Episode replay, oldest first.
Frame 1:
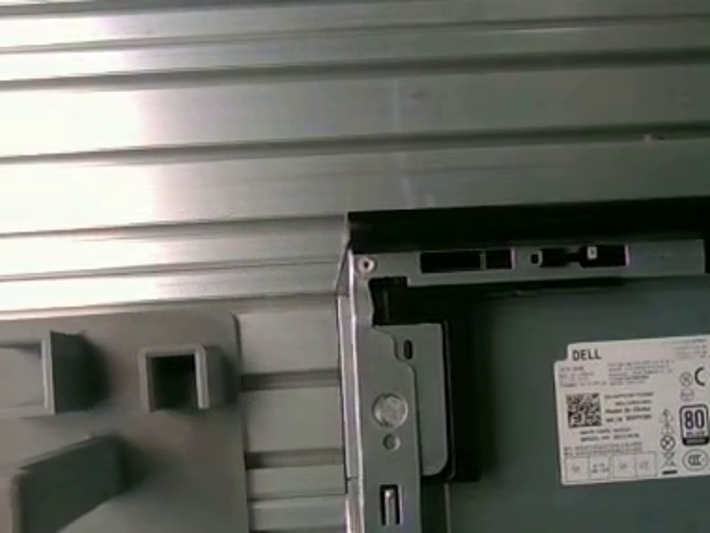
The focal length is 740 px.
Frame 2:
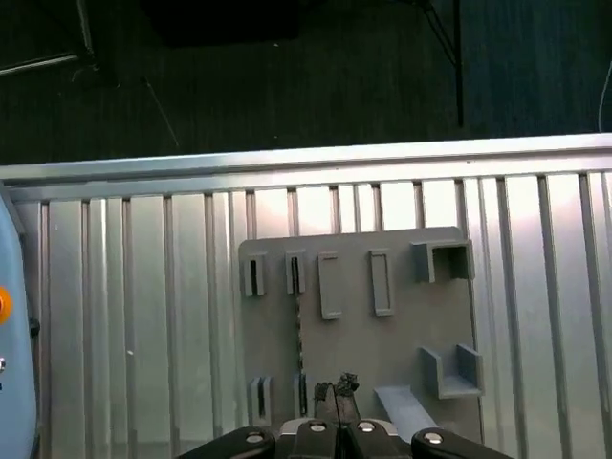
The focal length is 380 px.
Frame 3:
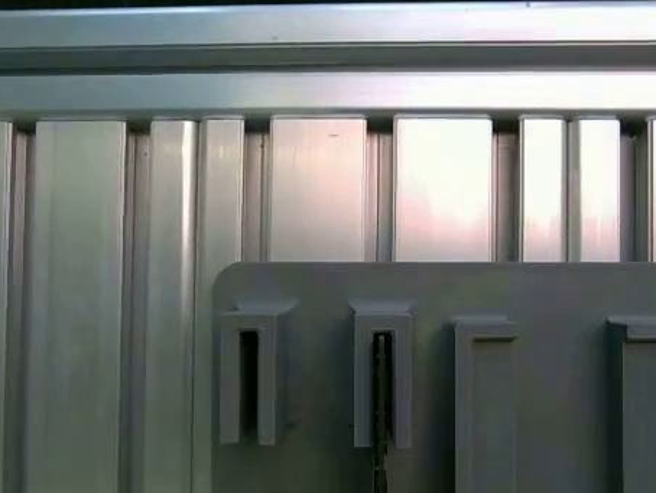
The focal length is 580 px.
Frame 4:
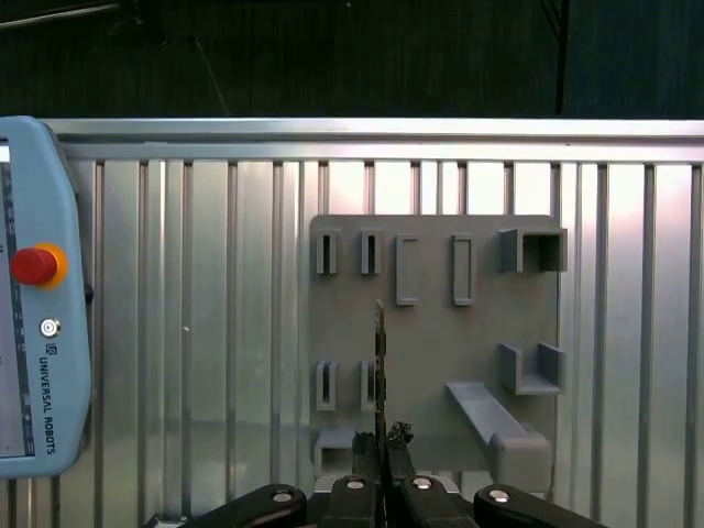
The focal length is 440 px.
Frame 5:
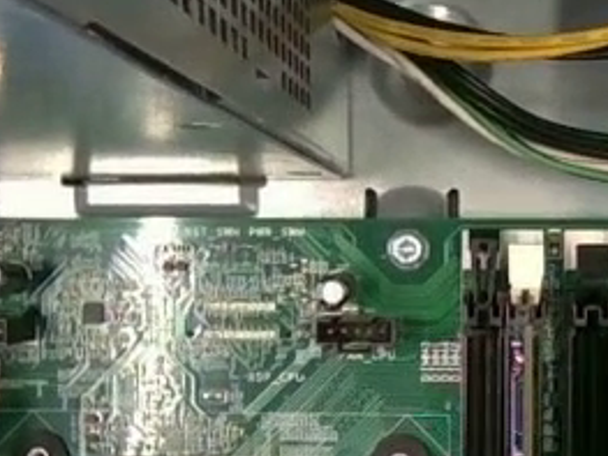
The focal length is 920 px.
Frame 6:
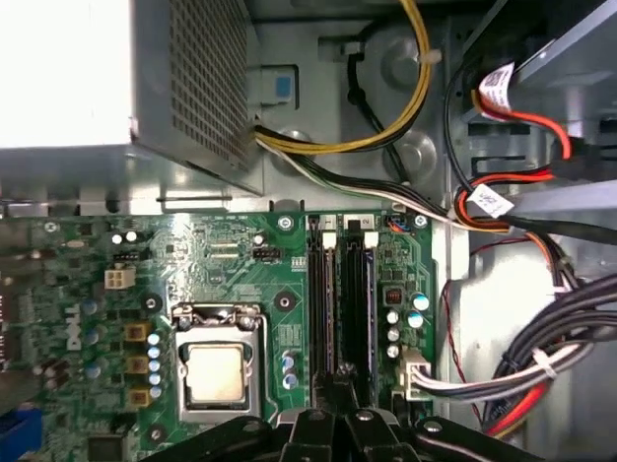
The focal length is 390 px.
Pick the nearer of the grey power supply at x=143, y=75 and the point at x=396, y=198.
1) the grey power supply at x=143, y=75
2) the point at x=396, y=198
1)
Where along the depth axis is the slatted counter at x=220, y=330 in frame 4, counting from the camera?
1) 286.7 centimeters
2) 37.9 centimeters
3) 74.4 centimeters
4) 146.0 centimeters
2)
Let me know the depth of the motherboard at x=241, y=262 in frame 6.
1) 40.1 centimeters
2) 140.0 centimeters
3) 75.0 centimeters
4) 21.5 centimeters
4)
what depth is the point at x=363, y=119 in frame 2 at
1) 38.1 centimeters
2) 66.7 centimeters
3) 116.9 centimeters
3)
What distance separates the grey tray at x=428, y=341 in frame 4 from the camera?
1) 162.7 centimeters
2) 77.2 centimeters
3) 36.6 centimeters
3)
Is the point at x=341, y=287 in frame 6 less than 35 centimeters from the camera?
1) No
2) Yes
2)
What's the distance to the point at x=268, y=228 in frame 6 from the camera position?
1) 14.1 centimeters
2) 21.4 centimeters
2)
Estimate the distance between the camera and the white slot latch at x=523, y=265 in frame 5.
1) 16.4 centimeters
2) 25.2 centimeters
1)
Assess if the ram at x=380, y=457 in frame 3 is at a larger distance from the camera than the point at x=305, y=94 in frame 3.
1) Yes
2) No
2)
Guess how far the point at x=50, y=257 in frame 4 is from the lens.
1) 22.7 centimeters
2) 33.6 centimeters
2)
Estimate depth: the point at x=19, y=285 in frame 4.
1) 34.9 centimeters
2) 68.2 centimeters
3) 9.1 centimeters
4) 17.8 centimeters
1)
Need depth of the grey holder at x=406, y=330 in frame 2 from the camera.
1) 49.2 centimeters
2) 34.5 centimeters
2)
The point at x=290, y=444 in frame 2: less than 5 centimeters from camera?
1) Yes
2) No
2)
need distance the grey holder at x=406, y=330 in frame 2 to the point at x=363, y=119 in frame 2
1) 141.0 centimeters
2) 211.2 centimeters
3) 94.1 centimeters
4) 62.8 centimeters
3)
